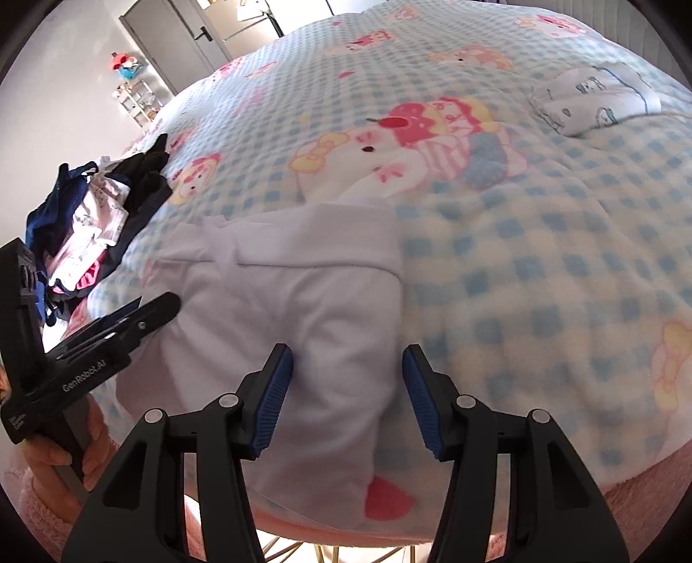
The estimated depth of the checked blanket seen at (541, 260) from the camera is 11.2cm.
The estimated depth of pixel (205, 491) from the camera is 4.0cm.
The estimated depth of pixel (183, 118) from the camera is 71.1cm.
